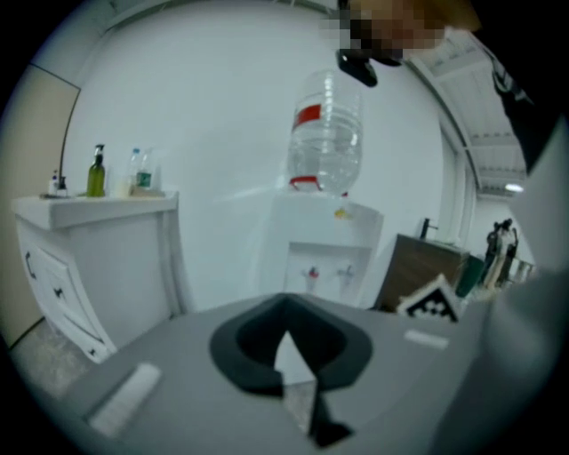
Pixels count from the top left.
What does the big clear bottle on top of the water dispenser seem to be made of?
It seems to be made of clear plastic.
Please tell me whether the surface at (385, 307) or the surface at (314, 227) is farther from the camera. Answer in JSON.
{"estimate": "surface at (385, 307)"}
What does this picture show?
It shows a fisheye view from a gripper facing a water dispenser against a white wall, with a cabinet holding bottles on the left.
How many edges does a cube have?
A cube has 12 edges.
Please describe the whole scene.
A wide, round fisheye view shows a room with plain white walls, and a white water dispenser with a large clear bottle on top stands in the middle. To the left is a white cabinet with several bottles on it, and to the right are a brown panel and a black-and-white checkered marker. A grey surface with a dark gripper part fills the foreground.
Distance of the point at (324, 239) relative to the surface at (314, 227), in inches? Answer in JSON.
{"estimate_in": 1.6}
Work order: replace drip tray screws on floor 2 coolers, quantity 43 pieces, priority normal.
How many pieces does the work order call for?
The work order calls for 43 pieces.
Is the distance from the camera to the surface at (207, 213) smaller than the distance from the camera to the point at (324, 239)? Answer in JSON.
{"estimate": false}
